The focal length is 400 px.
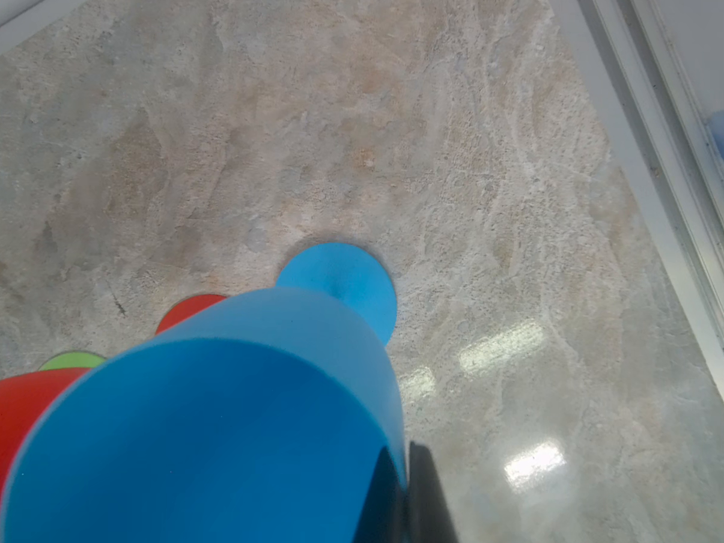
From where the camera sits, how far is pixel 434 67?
0.223 metres

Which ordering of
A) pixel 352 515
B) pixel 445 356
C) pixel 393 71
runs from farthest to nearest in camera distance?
pixel 445 356 > pixel 393 71 > pixel 352 515

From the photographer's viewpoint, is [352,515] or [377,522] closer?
[377,522]

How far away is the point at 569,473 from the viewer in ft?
0.815

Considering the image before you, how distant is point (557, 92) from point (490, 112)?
40 millimetres

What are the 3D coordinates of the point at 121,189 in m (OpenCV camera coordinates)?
(-0.145, -0.049, 0.261)

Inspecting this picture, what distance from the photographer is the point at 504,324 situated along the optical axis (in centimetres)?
24.0

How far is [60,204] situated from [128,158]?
0.052m

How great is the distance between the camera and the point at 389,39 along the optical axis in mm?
225

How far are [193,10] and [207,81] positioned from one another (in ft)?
0.128

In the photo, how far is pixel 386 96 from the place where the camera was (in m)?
0.230

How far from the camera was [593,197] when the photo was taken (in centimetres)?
22.1

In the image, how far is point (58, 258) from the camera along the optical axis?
0.273 meters

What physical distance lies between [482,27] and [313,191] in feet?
0.435

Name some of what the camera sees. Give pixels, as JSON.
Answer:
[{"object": "standing blue glass", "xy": [207, 471]}]

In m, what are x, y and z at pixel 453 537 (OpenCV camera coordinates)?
(0.016, 0.041, 0.069)

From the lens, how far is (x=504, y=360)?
0.244 m

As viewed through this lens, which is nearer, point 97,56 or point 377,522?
point 377,522
